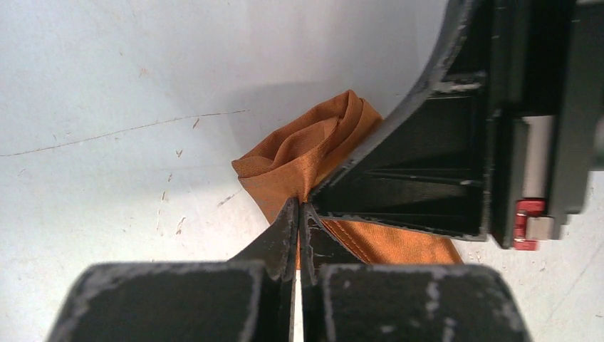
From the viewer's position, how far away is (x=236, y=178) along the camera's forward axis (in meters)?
0.18

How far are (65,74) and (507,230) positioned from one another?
0.708 ft

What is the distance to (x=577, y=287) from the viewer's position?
24.0cm

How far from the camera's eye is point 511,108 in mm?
106

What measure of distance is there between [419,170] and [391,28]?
0.10m

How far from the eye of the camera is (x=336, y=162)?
0.16 m

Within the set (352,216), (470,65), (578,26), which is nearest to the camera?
(578,26)

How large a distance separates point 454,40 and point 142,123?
15.6 centimetres

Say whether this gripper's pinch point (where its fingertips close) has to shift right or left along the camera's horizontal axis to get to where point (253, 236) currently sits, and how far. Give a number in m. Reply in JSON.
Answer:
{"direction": "left", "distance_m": 0.029}

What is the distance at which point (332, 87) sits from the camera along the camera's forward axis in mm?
181

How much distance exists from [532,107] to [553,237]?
0.04 metres

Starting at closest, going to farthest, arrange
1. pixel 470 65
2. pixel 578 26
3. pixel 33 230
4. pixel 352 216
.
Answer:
pixel 578 26 → pixel 470 65 → pixel 352 216 → pixel 33 230

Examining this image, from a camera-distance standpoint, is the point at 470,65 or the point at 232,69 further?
the point at 232,69

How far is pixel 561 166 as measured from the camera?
98 millimetres

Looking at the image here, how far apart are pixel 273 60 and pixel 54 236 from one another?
0.520 ft

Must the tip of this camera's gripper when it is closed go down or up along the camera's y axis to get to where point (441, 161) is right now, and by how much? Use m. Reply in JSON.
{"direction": "up", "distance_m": 0.022}

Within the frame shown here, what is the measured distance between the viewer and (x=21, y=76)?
155 millimetres

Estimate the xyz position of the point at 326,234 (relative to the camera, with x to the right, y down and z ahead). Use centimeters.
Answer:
(0.7, 2.0, 9.9)

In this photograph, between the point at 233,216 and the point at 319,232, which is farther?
the point at 233,216

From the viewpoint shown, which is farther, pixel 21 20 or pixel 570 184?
pixel 21 20

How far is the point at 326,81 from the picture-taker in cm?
18.0

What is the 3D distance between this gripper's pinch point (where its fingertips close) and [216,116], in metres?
0.07

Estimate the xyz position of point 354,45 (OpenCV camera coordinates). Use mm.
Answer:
(30, -74, 179)

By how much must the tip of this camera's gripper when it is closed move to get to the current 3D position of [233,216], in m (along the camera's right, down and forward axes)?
(-0.041, 0.009, 0.036)

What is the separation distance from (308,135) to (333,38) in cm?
6.1

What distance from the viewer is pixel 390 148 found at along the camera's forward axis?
0.438ft

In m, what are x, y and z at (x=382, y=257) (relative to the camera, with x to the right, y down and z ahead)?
(0.050, 0.054, 0.194)
